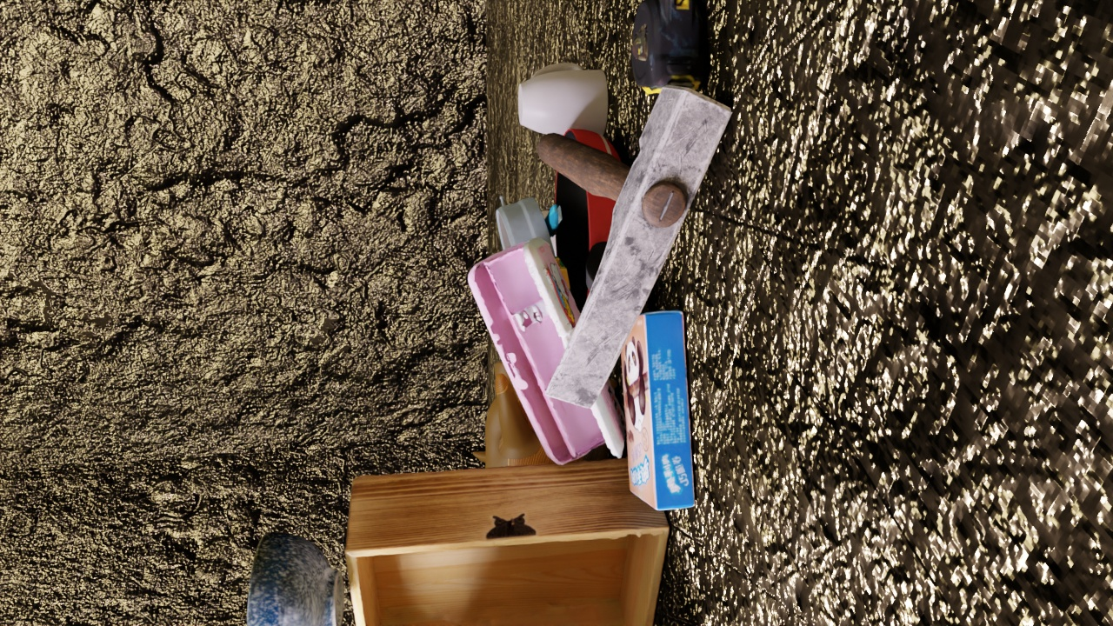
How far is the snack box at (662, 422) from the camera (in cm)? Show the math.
Endpoints: (652, 311), (663, 510)
Physical span ≈ 16.1 cm
Apparent span = √((663 - 652)² + (510 - 311)²) = 199 px
Focal length ≈ 800 px
Distance = focal length × physical span / apparent span = 800 × 16.1 / 199 = 64.7 cm
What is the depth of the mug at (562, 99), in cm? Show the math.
Endpoints: (517, 99), (608, 99)
Physical span ≈ 10.0 cm
Apparent span = 608 - 517 = 91 px
Distance = focal length × physical span / apparent span = 800 × 10.0 / 91 = 87.9 cm
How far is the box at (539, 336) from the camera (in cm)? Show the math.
Endpoints: (503, 250), (588, 453)
Physical span ≈ 19.3 cm
Apparent span = √((588 - 503)² + (453 - 250)²) = 220 px
Distance = focal length × physical span / apparent span = 800 × 19.3 / 220 = 70.2 cm
